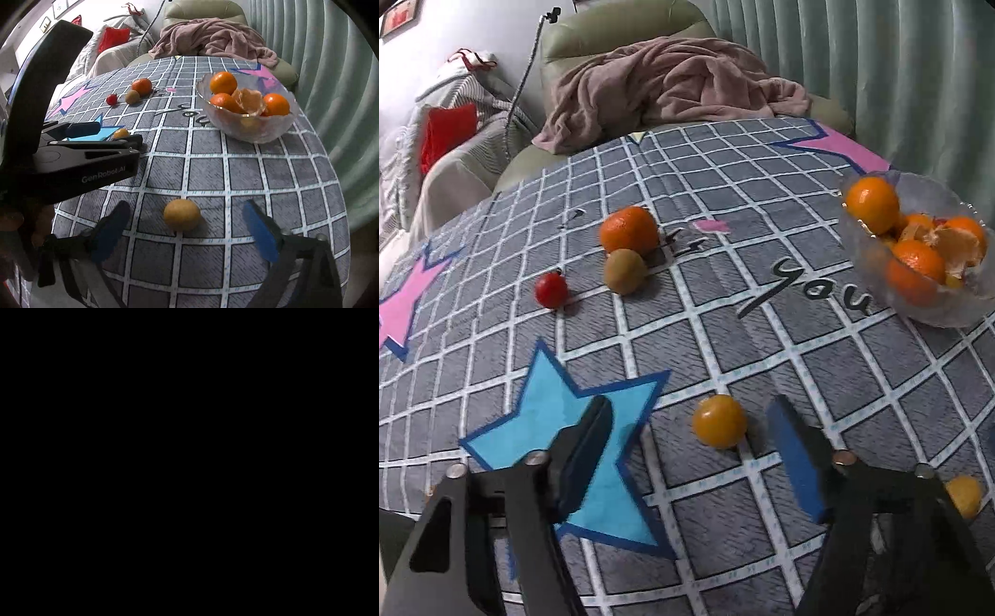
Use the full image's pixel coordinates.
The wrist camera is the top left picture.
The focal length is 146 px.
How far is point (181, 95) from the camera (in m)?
0.232
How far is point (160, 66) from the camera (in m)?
0.358
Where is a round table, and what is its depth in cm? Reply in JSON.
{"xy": [213, 166], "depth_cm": 14.3}
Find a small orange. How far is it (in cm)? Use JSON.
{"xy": [120, 133], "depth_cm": 16.1}
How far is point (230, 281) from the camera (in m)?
0.079
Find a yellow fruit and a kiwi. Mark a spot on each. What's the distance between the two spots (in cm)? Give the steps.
Yellow fruit: pixel (181, 214), depth ≈ 9.7 cm
Kiwi: pixel (132, 96), depth ≈ 22.1 cm
Offset across the image ≈ 17.4 cm
Depth offset = 22.1 - 9.7 = 12.4 cm
Distance = sqrt(offset across the image^2 + depth offset^2) = sqrt(17.4^2 + 12.4^2) = 21.4 cm
